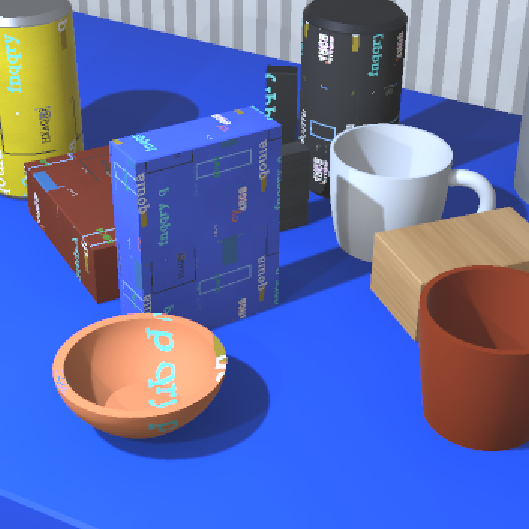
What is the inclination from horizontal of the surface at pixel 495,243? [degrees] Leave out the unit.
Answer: 0
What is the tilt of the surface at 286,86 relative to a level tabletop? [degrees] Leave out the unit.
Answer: 90
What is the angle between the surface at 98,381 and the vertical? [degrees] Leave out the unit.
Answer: 43
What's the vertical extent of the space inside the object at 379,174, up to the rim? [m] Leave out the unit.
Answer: 0.060
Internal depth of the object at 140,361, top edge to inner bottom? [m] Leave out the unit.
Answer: 0.027
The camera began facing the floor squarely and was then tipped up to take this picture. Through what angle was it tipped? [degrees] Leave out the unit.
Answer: 57
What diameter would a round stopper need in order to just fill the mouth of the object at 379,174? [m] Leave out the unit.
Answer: 0.069
